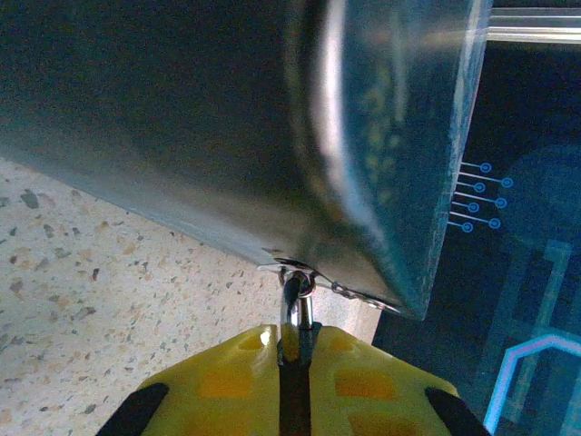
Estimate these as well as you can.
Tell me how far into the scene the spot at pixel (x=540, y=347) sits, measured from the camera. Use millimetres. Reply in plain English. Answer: The camera is 557 mm from the spot at pixel (x=540, y=347).
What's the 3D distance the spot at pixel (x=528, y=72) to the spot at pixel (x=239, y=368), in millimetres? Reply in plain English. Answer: About 743 mm apart.
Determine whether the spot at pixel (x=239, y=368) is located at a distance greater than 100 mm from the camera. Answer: Nope
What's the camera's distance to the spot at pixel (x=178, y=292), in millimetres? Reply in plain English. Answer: Somewhere near 137 mm.
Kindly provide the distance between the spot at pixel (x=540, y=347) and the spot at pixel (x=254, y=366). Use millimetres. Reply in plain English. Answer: Looks like 659 mm.
